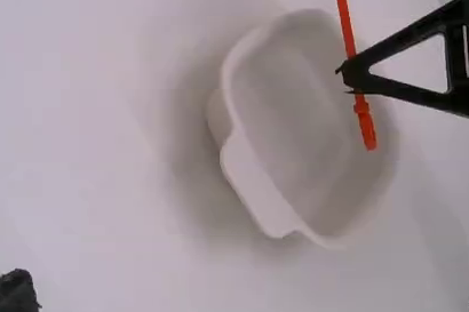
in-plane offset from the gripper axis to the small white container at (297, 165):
right: 3.3 centimetres, then down: 9.8 centimetres
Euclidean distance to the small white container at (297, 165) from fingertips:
24.2 centimetres
